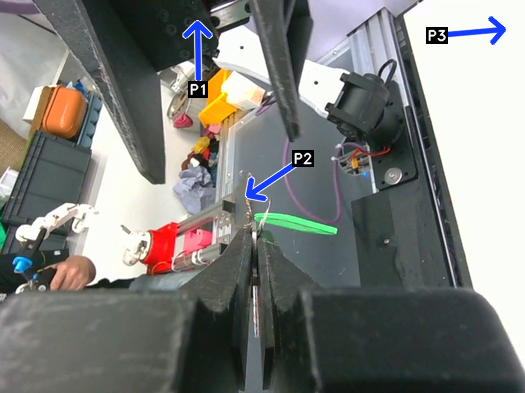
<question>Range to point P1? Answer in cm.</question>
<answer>16.1</answer>
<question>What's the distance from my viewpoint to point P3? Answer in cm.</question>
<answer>46.4</answer>
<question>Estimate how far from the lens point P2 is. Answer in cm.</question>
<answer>80.3</answer>
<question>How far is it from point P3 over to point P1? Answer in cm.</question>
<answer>51.3</answer>
